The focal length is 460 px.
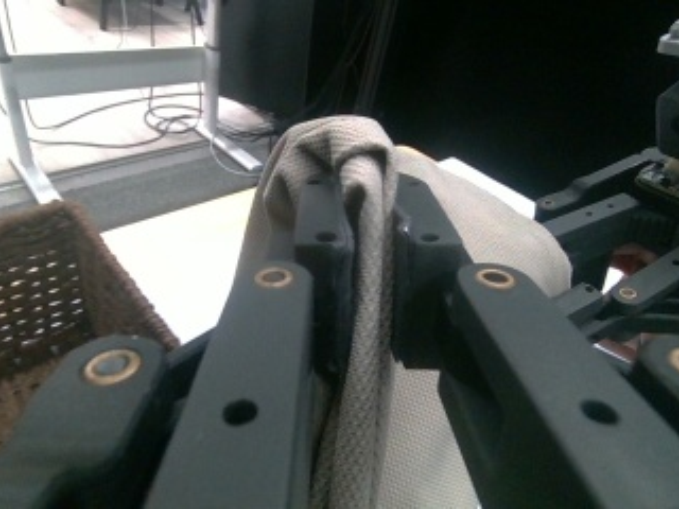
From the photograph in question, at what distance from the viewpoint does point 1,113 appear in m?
1.903

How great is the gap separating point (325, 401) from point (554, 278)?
111 millimetres

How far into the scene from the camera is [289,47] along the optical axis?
1.845 meters

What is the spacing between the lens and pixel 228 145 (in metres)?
2.028

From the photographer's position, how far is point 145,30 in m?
2.596

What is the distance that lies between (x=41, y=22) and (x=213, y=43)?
1.726 meters

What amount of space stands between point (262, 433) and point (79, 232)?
291mm

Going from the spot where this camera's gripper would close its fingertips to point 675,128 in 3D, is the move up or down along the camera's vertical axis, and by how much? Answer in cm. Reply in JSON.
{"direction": "up", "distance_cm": 4.4}

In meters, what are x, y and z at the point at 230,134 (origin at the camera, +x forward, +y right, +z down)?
(2.121, -0.508, -0.556)

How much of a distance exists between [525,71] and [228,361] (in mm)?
1479

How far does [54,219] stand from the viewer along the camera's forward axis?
0.959 ft

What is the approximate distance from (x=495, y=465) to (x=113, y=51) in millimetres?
1892

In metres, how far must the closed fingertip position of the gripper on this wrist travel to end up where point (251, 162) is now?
1.921

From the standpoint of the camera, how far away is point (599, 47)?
1.177m

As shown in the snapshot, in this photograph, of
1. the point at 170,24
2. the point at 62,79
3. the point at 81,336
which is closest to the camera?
the point at 81,336

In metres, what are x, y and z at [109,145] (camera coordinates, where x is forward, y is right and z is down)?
(1.860, -0.948, -0.449)

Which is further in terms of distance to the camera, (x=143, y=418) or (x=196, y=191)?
(x=196, y=191)

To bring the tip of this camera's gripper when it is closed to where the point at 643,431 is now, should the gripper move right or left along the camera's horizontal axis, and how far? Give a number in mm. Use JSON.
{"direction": "right", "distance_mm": 32}

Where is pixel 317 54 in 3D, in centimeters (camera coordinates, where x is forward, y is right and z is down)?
(179.7, -8.9, -78.5)

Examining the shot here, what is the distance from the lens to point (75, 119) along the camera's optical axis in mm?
1969

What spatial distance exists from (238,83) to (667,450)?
7.554ft

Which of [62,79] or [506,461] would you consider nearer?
[506,461]

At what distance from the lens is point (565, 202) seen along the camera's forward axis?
20.8 cm

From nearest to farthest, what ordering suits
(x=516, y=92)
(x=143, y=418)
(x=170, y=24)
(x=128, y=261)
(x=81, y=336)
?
(x=143, y=418), (x=81, y=336), (x=128, y=261), (x=516, y=92), (x=170, y=24)

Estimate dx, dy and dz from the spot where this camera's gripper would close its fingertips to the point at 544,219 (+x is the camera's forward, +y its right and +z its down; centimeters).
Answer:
(9.9, 8.9, -1.1)

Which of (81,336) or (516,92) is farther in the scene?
(516,92)

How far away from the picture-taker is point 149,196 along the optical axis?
5.415 ft
